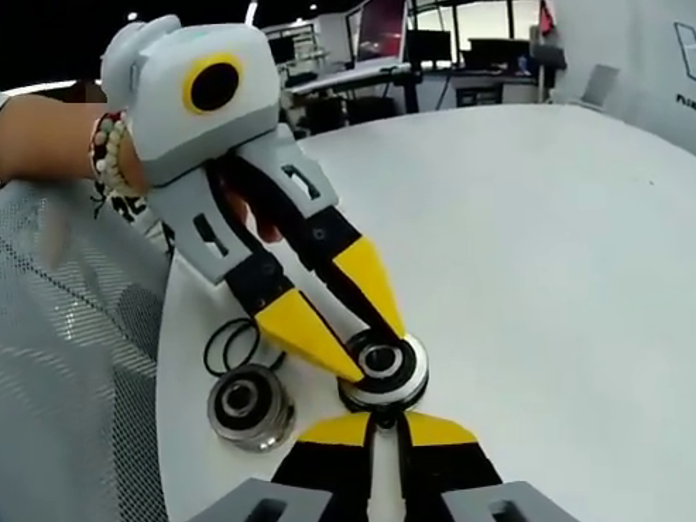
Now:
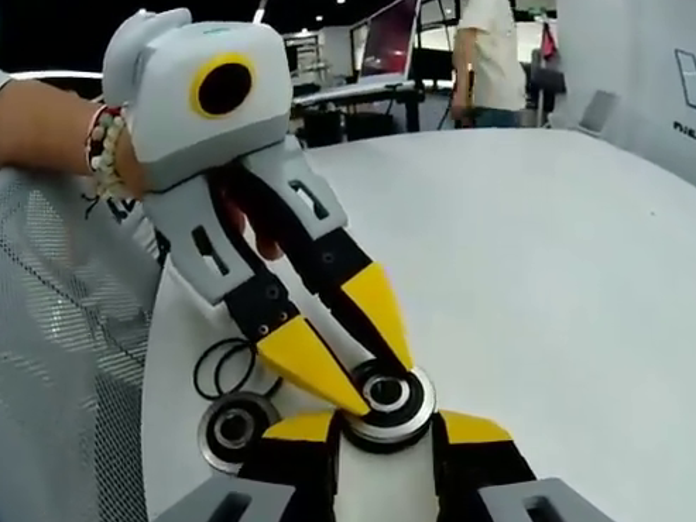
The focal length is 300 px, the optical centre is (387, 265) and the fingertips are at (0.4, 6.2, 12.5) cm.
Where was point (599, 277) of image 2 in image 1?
[595, 248]
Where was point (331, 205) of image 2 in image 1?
[322, 185]
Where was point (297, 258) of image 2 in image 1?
[293, 238]
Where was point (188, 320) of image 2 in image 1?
[196, 305]
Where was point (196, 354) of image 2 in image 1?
[206, 336]
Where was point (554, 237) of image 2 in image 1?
[549, 210]
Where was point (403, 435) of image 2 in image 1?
[396, 400]
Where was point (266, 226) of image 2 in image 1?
[264, 211]
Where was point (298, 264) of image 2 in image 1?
[295, 244]
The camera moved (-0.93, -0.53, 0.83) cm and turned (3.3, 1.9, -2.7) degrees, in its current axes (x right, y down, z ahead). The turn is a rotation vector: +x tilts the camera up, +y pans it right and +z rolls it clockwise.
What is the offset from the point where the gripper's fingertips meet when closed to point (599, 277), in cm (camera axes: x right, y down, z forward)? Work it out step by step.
Match in image 1: (595, 248)
Lens distortion: too large to triangulate
Estimated depth ~ 20.3 cm
Right of the camera ~ 17.5 cm
Down from the camera ~ 1.0 cm
Offset = (right, down, depth) - fingertips = (17.5, 1.0, 20.3) - (0.4, 6.2, 12.5) = (17.1, -5.2, 7.8) cm
Between the fingers? no
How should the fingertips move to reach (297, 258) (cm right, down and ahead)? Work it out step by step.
Match in image 1: (293, 238)
Lens distortion: small
With the camera's turn undone = (293, 238) rotated by (-3.3, -1.9, 2.7) degrees = (283, 250)
Parallax in x = 283 - 297 = -14 px
Pixels from centre = 283 - 387 = -104 px
Depth = (focal length * move right - pixels from centre * move ahead) / parallax = (300 * (-0.93) - (-104) * 0.83) / (-14) = (-279 - (-86.32)) / (-14) = -192.68 / (-14) = 13.8 cm
Right of the camera ~ -4.3 cm
Down from the camera ~ -0.3 cm
Offset = (right, down, depth) - fingertips = (-4.3, -0.3, 13.8) - (0.4, 6.2, 12.5) = (-4.7, -6.5, 1.3) cm
Between the fingers? no
